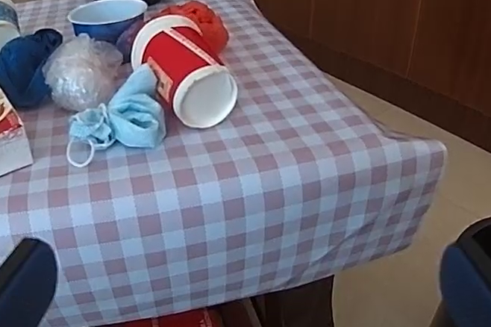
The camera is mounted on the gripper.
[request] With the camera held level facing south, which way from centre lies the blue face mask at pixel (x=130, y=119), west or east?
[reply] East.
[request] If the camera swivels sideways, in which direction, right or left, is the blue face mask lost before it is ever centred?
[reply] Right.
